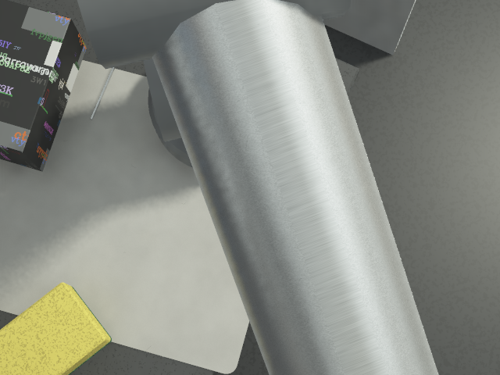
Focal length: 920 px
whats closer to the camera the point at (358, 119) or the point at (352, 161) The point at (352, 161)
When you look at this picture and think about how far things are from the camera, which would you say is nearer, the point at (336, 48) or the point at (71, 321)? The point at (71, 321)
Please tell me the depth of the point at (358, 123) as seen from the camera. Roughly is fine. Around 59 in
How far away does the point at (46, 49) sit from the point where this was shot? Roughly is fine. Around 32 in
